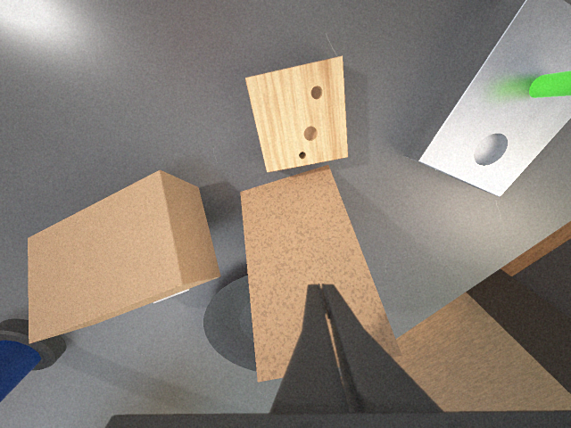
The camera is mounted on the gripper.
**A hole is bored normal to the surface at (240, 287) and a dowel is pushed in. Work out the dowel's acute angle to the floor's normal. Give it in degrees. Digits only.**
12

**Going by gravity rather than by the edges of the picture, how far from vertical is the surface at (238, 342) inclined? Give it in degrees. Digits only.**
72

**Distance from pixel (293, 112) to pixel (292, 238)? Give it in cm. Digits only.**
10

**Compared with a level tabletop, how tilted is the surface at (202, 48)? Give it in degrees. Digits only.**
0

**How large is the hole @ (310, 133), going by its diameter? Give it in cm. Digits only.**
1

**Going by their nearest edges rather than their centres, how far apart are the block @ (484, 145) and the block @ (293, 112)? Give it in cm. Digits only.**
6

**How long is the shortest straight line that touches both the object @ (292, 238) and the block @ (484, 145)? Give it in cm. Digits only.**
7

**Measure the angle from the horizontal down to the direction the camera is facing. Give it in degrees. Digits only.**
64

